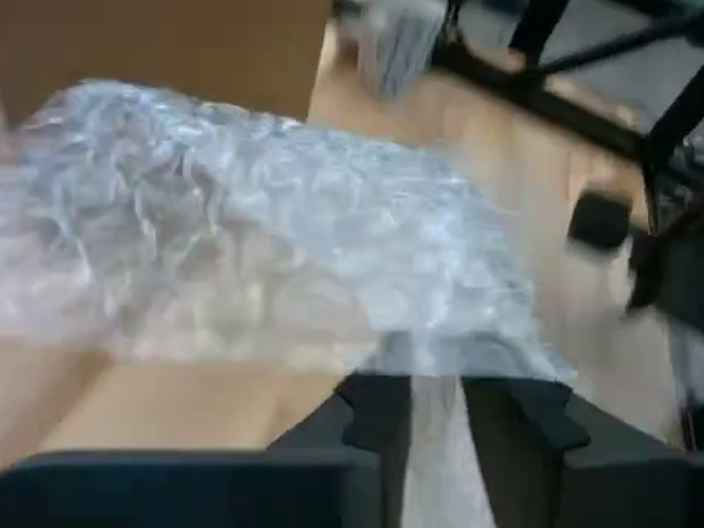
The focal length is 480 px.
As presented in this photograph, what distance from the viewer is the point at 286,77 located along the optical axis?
0.42m

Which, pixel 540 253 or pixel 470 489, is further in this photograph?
pixel 540 253

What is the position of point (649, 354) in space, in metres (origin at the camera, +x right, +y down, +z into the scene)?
(0.249, 0.076, 0.375)

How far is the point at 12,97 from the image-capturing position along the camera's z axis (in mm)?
254

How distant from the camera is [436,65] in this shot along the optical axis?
592mm

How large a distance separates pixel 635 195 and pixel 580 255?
170 millimetres

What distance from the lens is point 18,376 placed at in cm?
24.9

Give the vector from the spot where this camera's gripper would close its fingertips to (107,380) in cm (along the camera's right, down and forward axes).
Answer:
(-14.7, 4.1, 15.0)

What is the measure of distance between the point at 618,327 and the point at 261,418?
30.3 centimetres

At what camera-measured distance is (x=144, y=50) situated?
0.29 m

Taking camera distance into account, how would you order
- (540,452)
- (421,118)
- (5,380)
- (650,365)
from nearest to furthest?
(540,452), (5,380), (650,365), (421,118)

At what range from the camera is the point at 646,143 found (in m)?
0.59

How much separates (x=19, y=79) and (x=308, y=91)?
251 millimetres

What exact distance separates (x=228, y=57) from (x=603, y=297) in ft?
1.19

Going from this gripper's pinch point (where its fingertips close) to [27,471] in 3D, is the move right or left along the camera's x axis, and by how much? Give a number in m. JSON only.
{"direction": "left", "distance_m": 0.044}

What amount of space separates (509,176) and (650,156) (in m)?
0.25

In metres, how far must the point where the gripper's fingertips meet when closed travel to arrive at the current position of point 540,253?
0.35

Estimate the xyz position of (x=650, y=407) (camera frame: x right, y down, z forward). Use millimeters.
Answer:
(228, 109, 341)

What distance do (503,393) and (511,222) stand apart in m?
0.39

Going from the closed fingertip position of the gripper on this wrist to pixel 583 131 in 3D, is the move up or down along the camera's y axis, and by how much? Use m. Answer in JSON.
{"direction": "up", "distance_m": 0.186}

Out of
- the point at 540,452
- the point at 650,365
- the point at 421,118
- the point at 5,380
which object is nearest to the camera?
the point at 540,452

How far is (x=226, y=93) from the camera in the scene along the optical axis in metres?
0.37

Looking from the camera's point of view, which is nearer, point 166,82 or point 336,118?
point 166,82

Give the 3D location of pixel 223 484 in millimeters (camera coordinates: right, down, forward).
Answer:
(-9, 16, 36)

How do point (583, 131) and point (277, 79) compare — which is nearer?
point (277, 79)

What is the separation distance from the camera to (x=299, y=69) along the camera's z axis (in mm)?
427

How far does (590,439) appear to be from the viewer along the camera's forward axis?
2.26 inches
